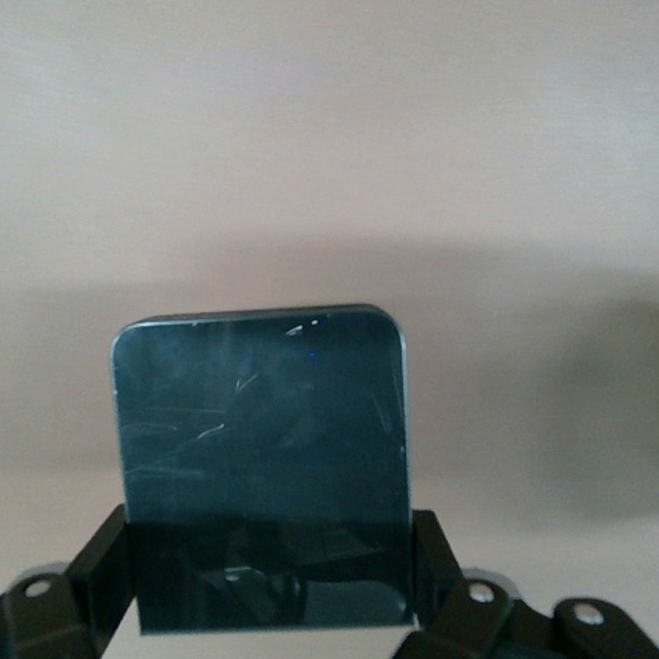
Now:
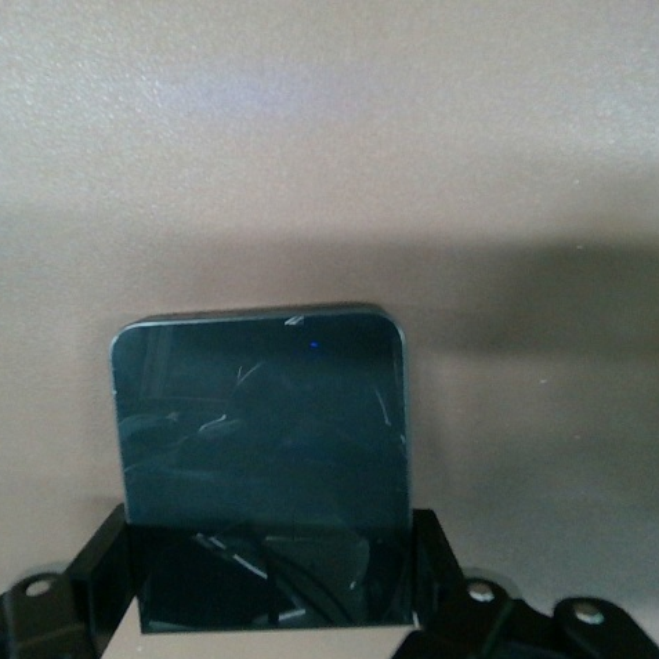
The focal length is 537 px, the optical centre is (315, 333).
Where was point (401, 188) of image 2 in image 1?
[533, 284]
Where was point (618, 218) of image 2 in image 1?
[643, 298]
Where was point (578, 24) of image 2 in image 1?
[628, 201]
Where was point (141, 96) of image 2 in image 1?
[402, 236]
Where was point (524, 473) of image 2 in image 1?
[586, 437]
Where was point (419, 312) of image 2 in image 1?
[536, 349]
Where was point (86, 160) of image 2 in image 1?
[368, 269]
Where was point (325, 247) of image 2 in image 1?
[490, 315]
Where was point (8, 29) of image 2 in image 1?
[336, 202]
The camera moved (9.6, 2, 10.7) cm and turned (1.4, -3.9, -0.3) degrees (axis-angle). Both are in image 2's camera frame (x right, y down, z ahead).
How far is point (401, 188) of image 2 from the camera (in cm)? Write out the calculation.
Same point in image 1: (533, 284)
Lens distortion: small
Corrected for the turn = (533, 284) rotated by (-1.4, 3.9, 0.3) degrees = (577, 297)
Parallax in x = 577 - 401 = 176 px
Pixels from centre = 577 - 315 = 262 px
Depth = (focal length * move right - pixels from centre * move ahead) / parallax = (537 * 9.6 - 262 * 10.7) / 176 = (5155.2 - 2803.4) / 176 = 2351.8 / 176 = 13.4 cm
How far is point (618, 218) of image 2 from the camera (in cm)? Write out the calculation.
Same point in image 1: (643, 298)
Lens distortion: small
Corrected for the turn = (643, 298) rotated by (-1.4, 3.9, 0.3) degrees = (695, 312)
Parallax in y = 312 - 218 = 94 px
Pixels from centre = 312 - 333 = -21 px
Depth = (focal length * move down - pixels from centre * move ahead) / parallax = (537 * 2 - (-21) * 10.7) / 94 = (1074 - (-224.7)) / 94 = 1298.7 / 94 = 13.8 cm
